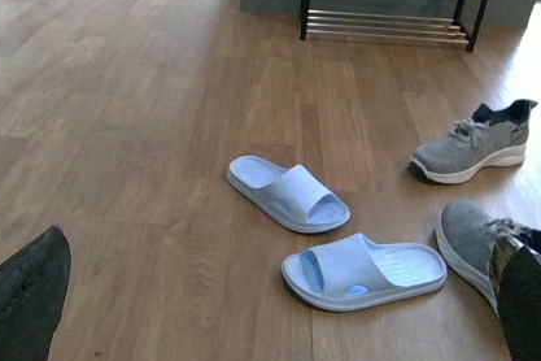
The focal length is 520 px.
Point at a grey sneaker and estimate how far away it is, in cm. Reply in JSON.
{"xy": [491, 139], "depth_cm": 94.2}
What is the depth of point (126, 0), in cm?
180.6
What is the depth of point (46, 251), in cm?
8.9
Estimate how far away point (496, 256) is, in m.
0.10
